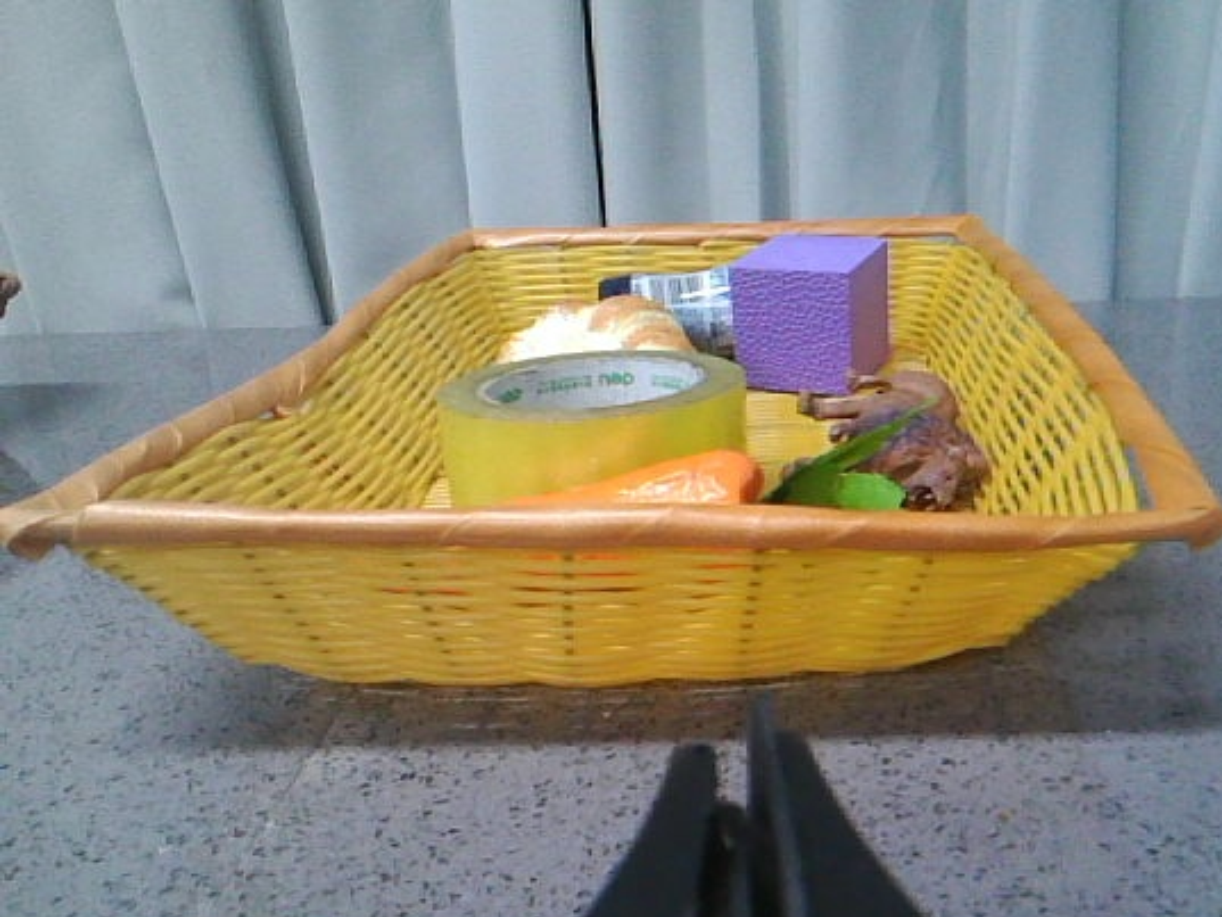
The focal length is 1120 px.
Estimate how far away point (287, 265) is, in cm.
75.0
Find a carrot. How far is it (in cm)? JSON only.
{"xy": [649, 481], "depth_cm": 33.5}
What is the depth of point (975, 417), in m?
0.453
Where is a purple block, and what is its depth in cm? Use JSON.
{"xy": [806, 310], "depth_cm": 51.2}
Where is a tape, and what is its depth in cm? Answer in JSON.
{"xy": [592, 424], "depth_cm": 35.4}
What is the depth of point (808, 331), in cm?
51.7
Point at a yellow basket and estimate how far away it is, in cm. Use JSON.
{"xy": [615, 601], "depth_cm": 28.2}
